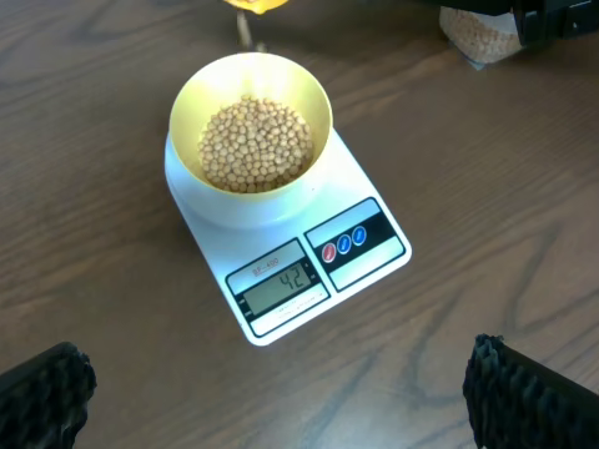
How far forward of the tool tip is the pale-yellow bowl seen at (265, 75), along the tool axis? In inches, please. 10.9
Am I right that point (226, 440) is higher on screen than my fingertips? no
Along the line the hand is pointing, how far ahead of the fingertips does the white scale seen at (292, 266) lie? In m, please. 0.208
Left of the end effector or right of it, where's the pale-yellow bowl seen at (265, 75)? left
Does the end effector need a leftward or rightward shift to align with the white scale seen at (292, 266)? right
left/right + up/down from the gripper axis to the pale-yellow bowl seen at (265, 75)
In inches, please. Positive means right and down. -0.5, -1.4
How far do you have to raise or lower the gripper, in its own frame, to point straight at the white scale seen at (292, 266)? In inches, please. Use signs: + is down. 4.0
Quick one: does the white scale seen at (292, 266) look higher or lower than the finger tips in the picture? higher
